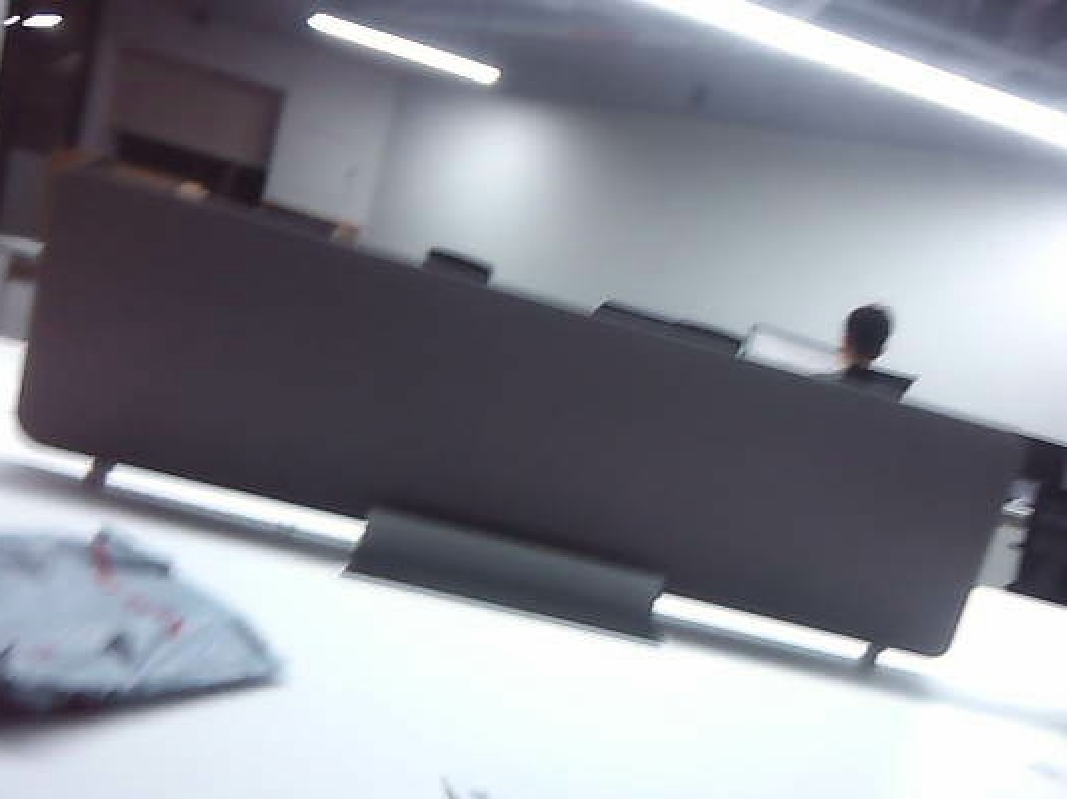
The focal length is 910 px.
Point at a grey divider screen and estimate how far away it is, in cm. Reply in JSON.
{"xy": [498, 433], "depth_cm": 109.8}
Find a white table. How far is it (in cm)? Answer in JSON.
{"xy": [761, 787], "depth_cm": 80.5}
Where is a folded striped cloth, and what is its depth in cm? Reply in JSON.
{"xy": [97, 622], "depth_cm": 69.1}
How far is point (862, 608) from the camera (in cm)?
122.9
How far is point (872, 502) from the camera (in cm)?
119.4
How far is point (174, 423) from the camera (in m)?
1.058
